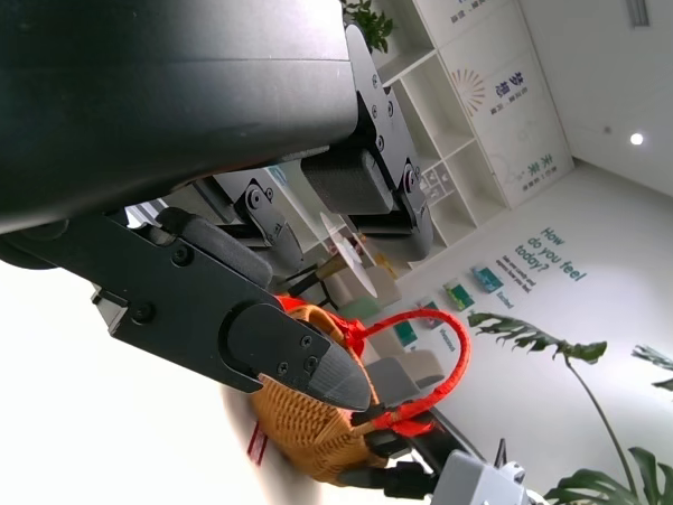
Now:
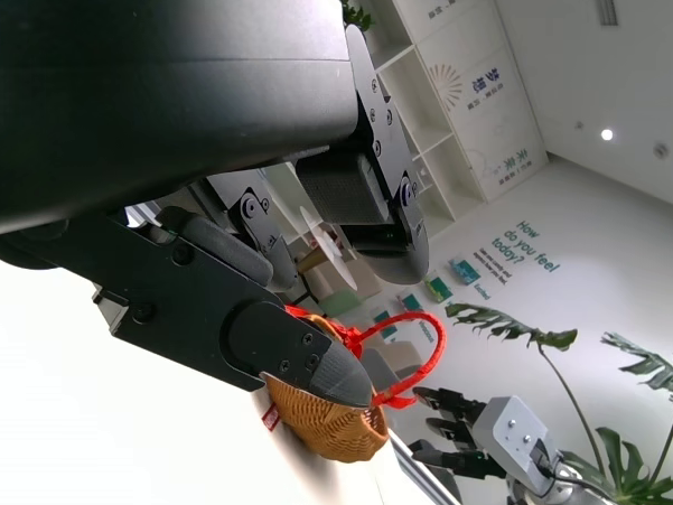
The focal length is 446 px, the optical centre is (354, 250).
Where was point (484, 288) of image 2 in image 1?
[507, 296]
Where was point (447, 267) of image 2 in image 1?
[469, 274]
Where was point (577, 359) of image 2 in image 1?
[606, 373]
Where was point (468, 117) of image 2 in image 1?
[491, 121]
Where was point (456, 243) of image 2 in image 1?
[478, 250]
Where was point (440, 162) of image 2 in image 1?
[462, 168]
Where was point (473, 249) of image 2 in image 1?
[495, 256]
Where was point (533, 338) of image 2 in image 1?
[560, 350]
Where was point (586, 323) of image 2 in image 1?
[614, 334]
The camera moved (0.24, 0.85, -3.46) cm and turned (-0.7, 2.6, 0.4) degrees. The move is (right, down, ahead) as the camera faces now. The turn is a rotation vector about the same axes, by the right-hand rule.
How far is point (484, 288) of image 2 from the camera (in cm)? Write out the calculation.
Match in image 1: (507, 296)
Lens distortion: small
Without the rotation = (507, 296) rotated by (0.7, -2.6, -0.4) degrees = (485, 289)
Disparity in x = 485 − 484 = 1 px, too small to triangulate
Estimated depth ≈ 349.3 cm
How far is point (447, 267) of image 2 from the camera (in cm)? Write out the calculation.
Match in image 1: (469, 274)
Lens distortion: small
Without the rotation = (469, 274) rotated by (0.7, -2.6, -0.4) degrees = (448, 268)
Disparity in x = 448 − 447 = 1 px, too small to triangulate
Estimated depth ≈ 386.3 cm
